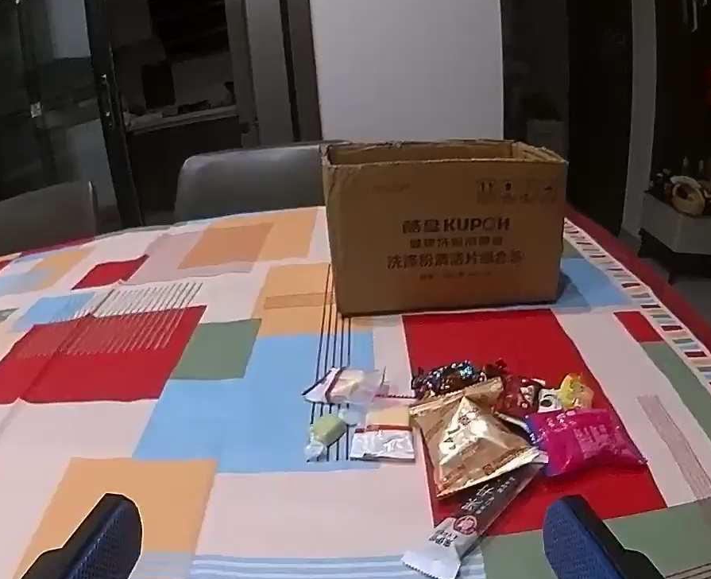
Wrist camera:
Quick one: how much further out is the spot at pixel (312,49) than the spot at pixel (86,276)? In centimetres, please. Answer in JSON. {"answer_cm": 73.9}
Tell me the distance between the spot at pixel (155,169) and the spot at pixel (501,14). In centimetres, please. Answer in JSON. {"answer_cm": 293.4}
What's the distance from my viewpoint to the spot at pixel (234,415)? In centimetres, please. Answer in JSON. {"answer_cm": 36.2}
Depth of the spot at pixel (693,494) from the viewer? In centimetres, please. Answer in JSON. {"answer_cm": 25.0}
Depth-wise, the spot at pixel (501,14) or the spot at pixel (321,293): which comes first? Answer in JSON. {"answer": "spot at pixel (321,293)"}
